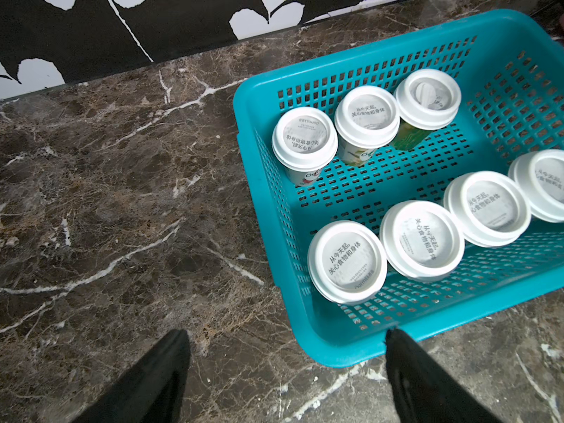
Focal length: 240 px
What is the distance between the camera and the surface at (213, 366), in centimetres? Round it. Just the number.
26
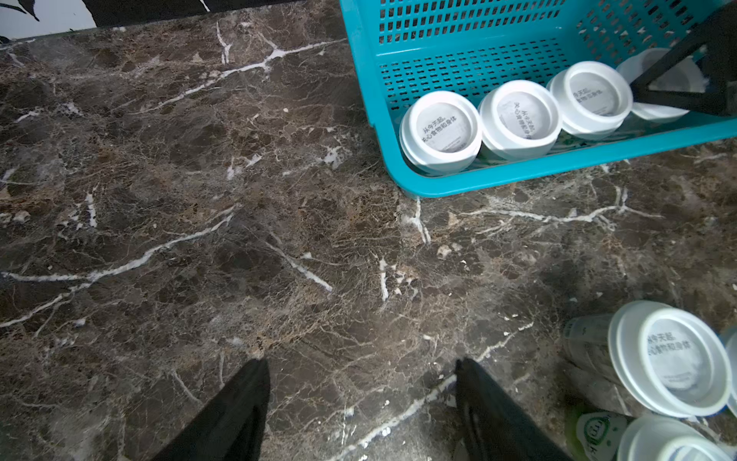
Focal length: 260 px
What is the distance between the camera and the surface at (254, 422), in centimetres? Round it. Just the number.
8
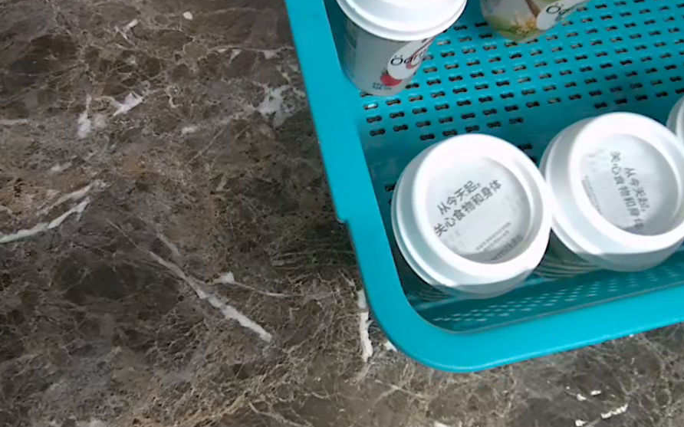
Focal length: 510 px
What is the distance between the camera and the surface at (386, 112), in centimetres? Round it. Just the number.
34
